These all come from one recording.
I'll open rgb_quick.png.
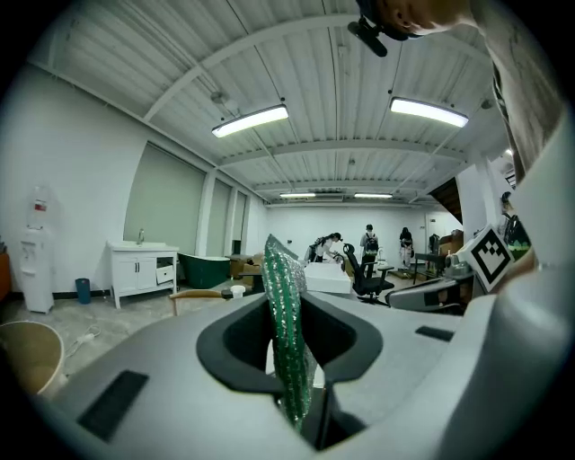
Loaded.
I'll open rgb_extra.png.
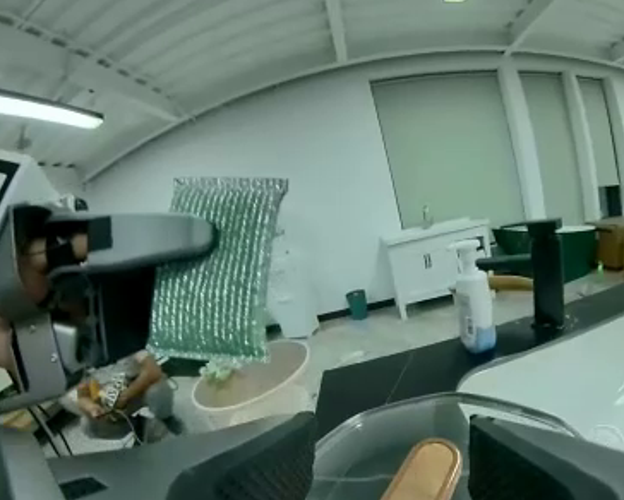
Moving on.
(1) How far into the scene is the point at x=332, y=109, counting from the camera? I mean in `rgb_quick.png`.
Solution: 1.50 metres.
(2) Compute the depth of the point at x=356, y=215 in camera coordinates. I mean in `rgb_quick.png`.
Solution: 4.59 metres.
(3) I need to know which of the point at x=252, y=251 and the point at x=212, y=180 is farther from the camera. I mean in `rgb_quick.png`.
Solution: The point at x=252, y=251.
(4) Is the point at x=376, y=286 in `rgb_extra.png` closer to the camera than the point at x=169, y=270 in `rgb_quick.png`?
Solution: No.
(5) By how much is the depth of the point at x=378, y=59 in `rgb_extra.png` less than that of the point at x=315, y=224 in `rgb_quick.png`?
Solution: 2.50 metres.
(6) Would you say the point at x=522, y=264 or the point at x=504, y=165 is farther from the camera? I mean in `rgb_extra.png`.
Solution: The point at x=504, y=165.
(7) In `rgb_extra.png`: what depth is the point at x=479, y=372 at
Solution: 0.27 metres.
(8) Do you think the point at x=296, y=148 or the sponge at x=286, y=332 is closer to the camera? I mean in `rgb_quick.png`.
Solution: The sponge at x=286, y=332.
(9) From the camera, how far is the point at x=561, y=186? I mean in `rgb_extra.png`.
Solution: 2.24 metres.
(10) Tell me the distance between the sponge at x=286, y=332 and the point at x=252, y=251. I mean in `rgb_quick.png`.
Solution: 4.87 metres.
